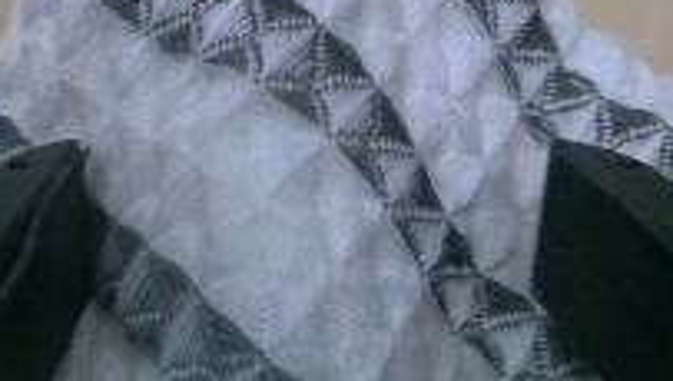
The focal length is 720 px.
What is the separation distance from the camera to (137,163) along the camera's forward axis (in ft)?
0.30

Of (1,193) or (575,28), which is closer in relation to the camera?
(1,193)

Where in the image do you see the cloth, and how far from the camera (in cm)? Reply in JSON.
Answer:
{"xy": [286, 160], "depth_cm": 8.7}

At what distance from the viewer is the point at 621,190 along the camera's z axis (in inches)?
3.30

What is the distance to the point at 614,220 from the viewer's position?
8.2cm

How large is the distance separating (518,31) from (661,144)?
0.083 feet

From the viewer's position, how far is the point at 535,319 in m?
0.10

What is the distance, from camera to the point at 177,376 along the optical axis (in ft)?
0.27

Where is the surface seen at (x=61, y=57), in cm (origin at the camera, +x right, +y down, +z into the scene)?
(-3.9, -1.9, 9.7)

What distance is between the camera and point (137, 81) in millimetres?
93

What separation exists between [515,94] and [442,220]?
2.4cm

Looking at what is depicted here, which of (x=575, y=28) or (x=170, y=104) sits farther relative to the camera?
(x=575, y=28)

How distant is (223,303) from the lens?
8.1 centimetres

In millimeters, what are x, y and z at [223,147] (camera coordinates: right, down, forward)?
(-14, -5, 88)

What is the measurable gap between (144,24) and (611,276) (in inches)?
2.57

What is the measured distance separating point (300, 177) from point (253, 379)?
0.02 meters

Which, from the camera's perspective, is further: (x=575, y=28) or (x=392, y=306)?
(x=575, y=28)

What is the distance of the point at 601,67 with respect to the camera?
11.2 cm
